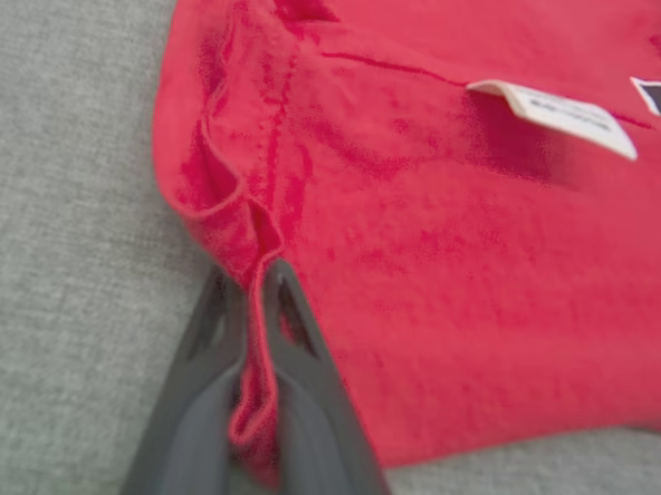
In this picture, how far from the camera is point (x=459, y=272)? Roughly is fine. Its depth is about 4 inches.
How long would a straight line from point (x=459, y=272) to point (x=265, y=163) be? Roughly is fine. It's about 2 inches.
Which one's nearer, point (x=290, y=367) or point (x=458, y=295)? Point (x=290, y=367) sits closer.
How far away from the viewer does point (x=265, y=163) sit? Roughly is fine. 5 inches or so.
